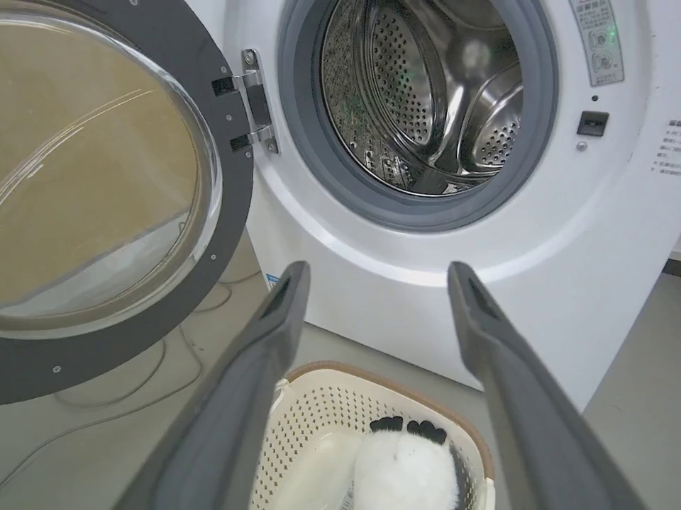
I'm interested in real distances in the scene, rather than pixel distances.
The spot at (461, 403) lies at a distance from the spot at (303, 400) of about 0.274m.
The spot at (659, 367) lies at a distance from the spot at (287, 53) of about 0.819m.
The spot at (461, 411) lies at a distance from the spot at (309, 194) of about 0.443m.
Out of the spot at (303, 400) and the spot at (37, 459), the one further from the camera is the spot at (37, 459).
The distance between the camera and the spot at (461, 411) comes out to 0.575m.
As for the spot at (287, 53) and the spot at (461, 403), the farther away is the spot at (461, 403).
